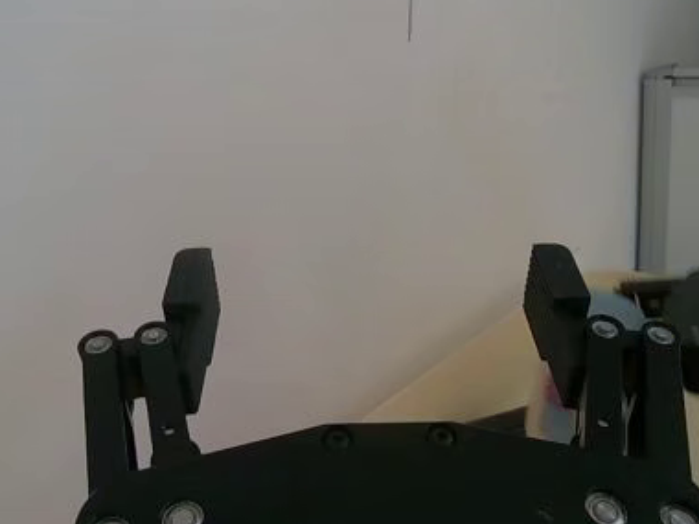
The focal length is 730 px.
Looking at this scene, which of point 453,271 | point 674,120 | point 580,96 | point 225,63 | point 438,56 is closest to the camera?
point 225,63

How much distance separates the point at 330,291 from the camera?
1.629 feet

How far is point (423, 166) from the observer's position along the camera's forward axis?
555mm

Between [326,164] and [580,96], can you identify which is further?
[580,96]

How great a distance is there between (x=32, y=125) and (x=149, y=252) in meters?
0.089

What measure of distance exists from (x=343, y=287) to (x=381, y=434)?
379 millimetres

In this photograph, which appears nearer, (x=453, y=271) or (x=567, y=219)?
(x=453, y=271)

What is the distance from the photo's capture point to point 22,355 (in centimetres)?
32.3

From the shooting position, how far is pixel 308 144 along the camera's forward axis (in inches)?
17.90

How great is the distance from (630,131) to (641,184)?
7.6 cm

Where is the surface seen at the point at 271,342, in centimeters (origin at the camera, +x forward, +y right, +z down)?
(45.6, -4.9, 5.0)

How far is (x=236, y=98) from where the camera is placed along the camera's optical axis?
400 mm

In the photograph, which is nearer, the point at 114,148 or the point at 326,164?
the point at 114,148

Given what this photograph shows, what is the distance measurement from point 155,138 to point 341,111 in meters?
0.151

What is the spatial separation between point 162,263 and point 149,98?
85mm

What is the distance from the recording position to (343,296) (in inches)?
20.02

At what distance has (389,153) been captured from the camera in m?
0.522

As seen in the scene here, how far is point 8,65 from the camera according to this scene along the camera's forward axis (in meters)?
0.295

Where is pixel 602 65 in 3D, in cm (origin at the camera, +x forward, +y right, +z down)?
(73.6, 26.1, -20.4)

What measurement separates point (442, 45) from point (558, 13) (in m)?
0.180

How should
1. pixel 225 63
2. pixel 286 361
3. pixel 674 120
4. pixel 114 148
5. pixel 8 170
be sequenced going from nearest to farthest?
1. pixel 8 170
2. pixel 114 148
3. pixel 225 63
4. pixel 286 361
5. pixel 674 120

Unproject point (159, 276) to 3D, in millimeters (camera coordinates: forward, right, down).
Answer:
(377, -99, 7)

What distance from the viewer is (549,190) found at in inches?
27.72
